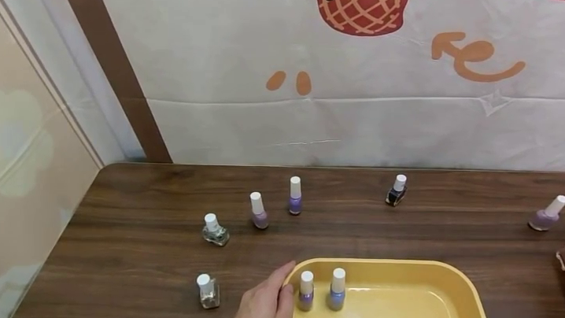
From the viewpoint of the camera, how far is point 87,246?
61.9 centimetres

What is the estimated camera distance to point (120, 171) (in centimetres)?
73.0

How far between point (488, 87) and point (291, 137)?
33.2 cm

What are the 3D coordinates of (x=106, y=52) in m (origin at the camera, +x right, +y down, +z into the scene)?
(-0.246, -0.167, 0.550)

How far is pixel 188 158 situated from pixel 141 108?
138 millimetres

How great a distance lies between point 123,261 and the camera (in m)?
0.598

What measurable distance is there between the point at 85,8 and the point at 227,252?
1.378ft

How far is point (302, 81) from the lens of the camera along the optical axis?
0.567m

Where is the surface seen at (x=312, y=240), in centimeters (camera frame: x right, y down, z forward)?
(4.8, 14.3, 60.2)

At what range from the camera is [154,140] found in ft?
2.281

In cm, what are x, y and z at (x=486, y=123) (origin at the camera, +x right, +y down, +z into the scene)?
(34.8, -6.8, 61.9)

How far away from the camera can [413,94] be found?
585 mm

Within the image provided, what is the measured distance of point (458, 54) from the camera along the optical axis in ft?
1.718

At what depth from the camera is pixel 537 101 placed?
58.2cm

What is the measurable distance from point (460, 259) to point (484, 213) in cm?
11.5

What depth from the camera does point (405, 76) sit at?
0.557 meters

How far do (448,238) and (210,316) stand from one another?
0.381 meters
